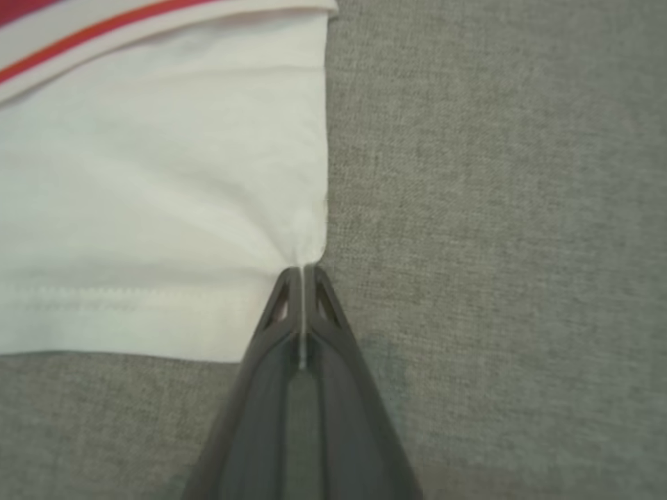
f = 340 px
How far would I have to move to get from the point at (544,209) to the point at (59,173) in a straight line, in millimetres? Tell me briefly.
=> They're about 140 mm apart.
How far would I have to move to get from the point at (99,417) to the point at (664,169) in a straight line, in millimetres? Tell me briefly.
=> They're about 180 mm apart.
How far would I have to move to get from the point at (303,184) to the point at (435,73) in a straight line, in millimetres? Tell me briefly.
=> They're about 58 mm apart.
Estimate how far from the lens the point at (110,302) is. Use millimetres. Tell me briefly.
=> I'd say 88 mm.
